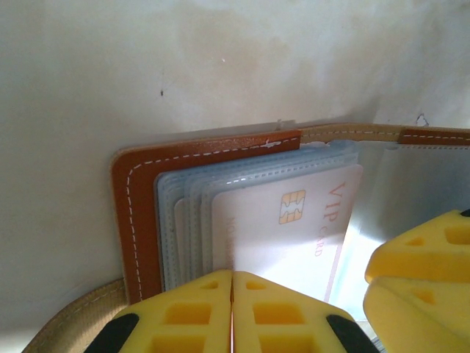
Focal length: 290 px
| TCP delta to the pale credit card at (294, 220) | 2.0 cm to the right, 1.8 cm up and 1.0 cm forward. |
